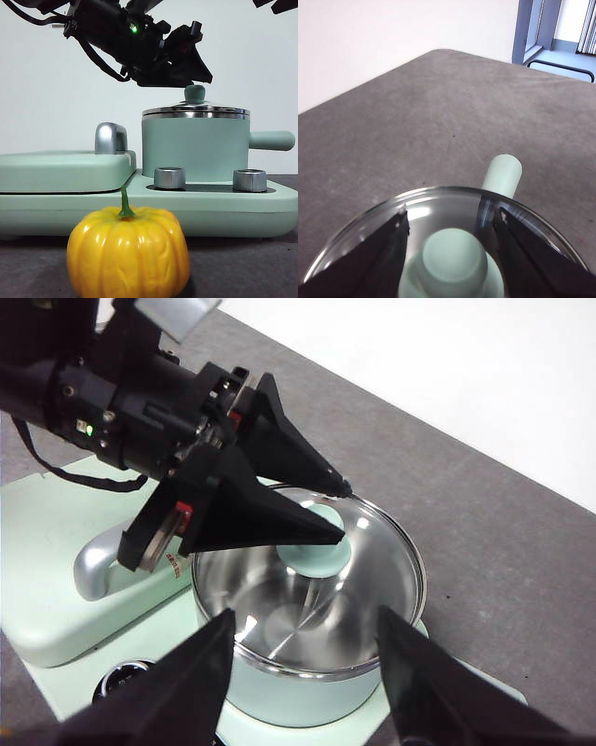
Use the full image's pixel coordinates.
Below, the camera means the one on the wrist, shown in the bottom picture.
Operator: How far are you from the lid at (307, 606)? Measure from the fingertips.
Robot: About 0.229 m straight-line.
